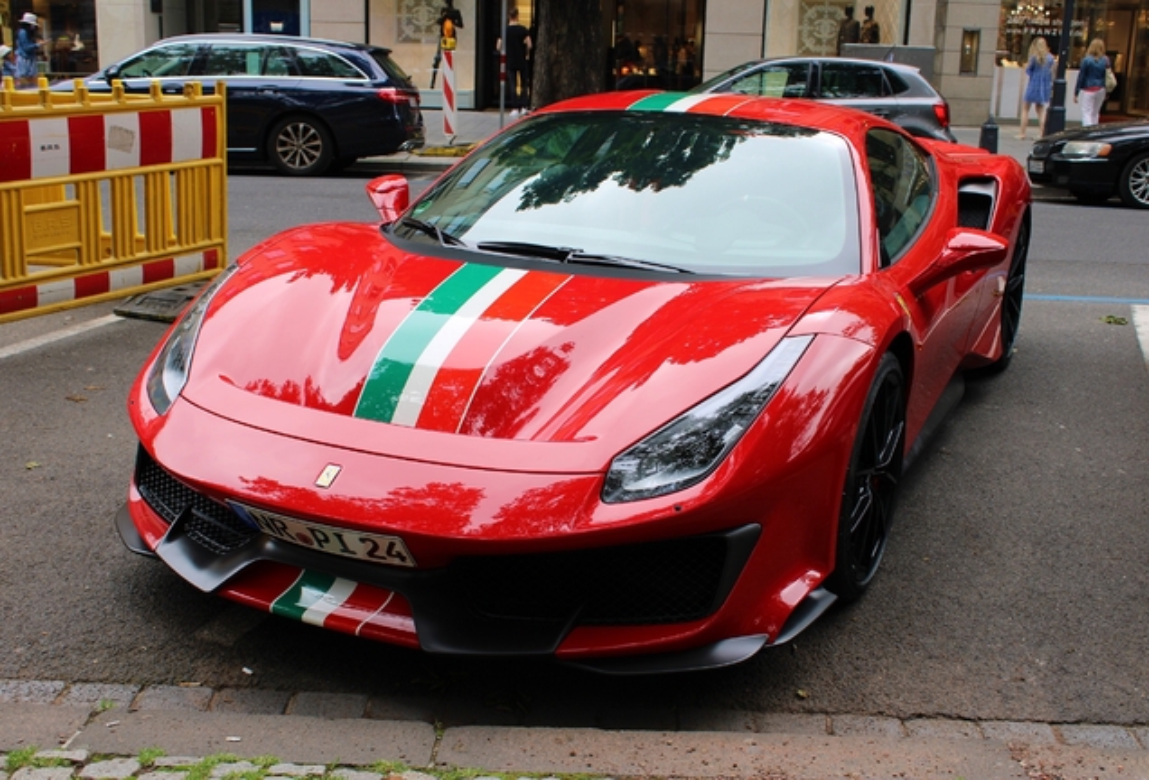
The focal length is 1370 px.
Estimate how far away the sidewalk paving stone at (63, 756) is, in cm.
264.6
